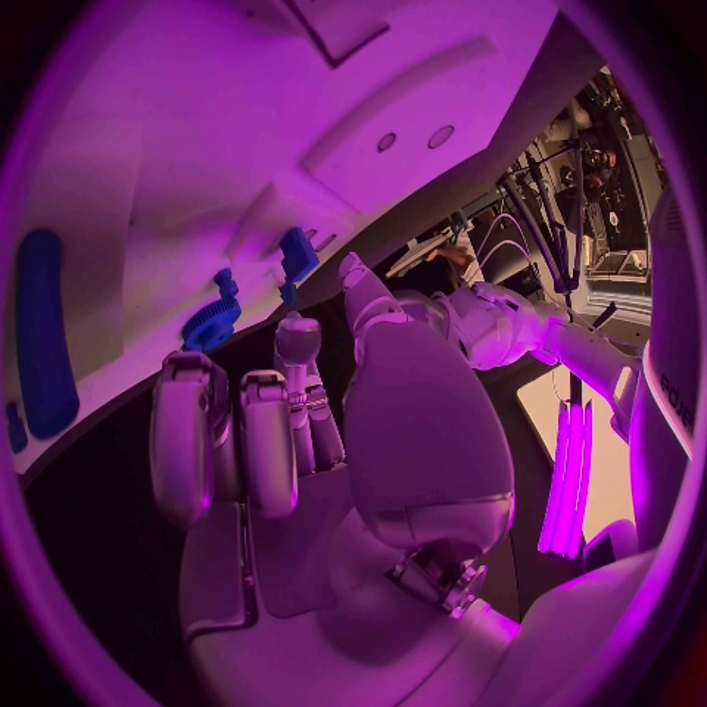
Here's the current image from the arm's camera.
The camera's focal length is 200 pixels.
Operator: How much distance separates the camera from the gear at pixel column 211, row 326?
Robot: 15.3 cm or so.
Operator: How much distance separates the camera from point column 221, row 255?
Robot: 10.5 cm or so.
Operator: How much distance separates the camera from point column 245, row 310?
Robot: 22.3 cm or so.
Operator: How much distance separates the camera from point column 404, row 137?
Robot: 8.7 cm or so.
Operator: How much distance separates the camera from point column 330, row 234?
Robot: 17.0 cm or so.
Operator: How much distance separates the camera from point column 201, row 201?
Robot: 6.2 cm or so.
